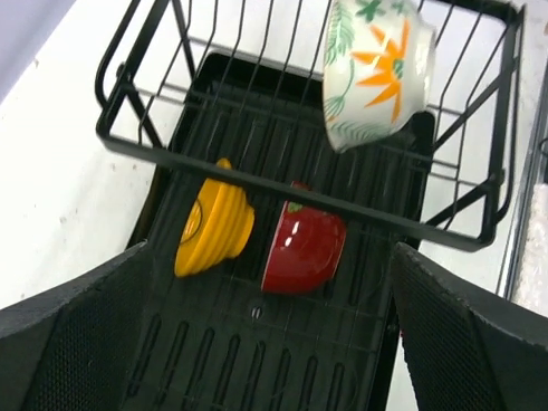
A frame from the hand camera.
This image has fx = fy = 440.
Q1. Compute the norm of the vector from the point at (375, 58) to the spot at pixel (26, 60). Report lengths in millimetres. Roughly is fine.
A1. 551 millimeters

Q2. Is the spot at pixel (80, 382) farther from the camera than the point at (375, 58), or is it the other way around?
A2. the point at (375, 58)

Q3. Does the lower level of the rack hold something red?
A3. Yes, it does.

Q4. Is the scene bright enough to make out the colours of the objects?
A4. Yes, the scene is lit well enough that the colours are easy to tell apart.

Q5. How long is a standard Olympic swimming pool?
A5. 50 metres

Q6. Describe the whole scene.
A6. A black dish rack with an upper wire shelf stands on a pale speckled surface. A white piece of crockery with a painted flower design rests on the upper shelf, and a yellow item and a red item sit on the lower level. Dark gripper fingers show at the bottom corners.

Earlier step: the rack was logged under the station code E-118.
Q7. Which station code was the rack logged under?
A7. E-118

